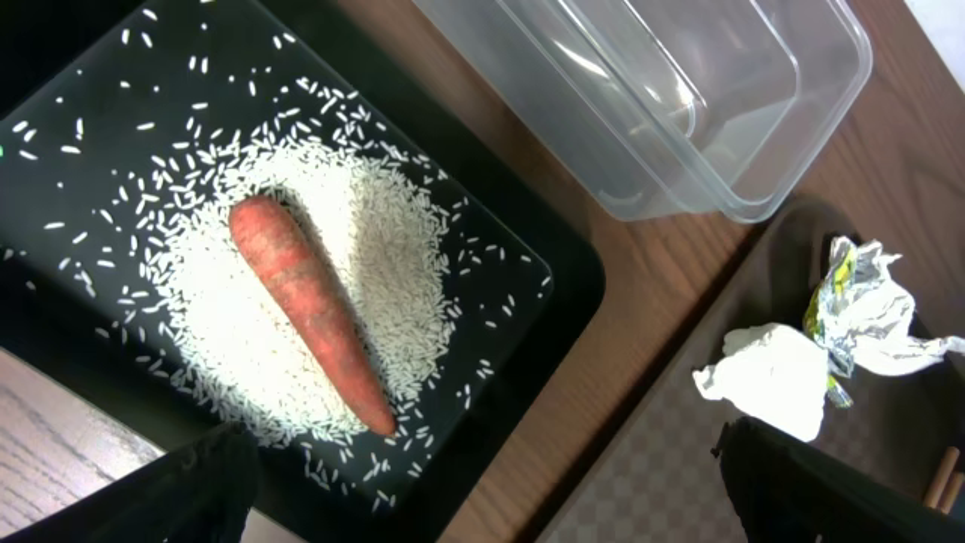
**Question:** What lateral correction lines the TCP up with the black tray located at 45,326? Report lengths in m. Answer in JSON. Count right as positive.
**Answer:** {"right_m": -0.186}

**Question:** What is the depth gap between the gripper fingertips and the black tray located at 45,326, along the approach direction only? Report lengths in m. Answer in JSON.
**Answer:** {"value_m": 0.103}

